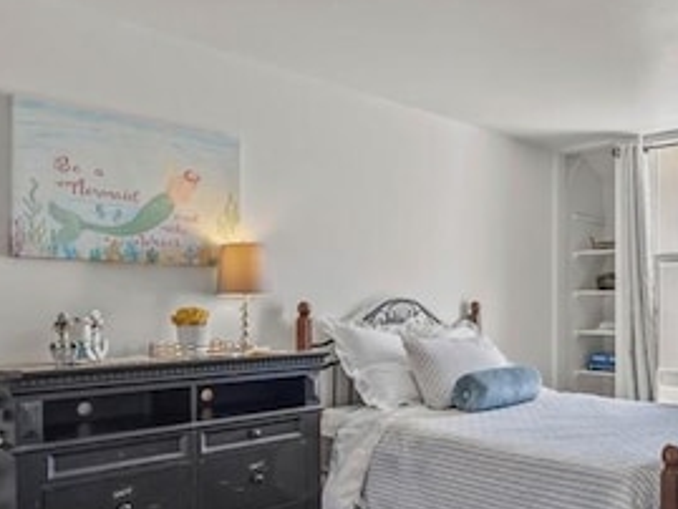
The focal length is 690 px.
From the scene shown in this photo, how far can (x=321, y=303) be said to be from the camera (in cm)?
387

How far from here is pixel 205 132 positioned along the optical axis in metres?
3.44

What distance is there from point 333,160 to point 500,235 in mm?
1513

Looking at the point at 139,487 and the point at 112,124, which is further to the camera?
the point at 112,124

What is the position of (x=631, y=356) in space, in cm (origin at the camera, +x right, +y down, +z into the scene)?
(207, 72, 456)

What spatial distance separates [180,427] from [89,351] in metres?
0.46

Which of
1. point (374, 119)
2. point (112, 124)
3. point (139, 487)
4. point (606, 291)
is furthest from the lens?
point (606, 291)

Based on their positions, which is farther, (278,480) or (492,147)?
(492,147)

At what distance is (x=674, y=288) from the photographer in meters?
4.57

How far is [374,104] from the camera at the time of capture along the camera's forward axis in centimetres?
413

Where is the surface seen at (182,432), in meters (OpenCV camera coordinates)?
(-0.58, 0.70, 2.81)

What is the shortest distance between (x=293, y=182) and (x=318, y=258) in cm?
43

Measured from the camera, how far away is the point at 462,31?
3.01m

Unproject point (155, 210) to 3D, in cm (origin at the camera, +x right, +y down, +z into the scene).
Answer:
(-77, -18, 326)

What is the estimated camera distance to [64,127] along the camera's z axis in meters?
3.07

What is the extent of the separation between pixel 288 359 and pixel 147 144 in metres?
1.11

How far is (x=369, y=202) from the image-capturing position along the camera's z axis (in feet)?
13.4

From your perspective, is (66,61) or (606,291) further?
(606,291)

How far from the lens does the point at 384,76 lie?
12.2ft

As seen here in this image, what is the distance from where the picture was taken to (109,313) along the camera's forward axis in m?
3.16

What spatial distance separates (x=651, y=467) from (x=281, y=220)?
7.41ft

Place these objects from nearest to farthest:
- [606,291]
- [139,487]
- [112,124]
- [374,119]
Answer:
1. [139,487]
2. [112,124]
3. [374,119]
4. [606,291]

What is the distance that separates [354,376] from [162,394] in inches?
38.2
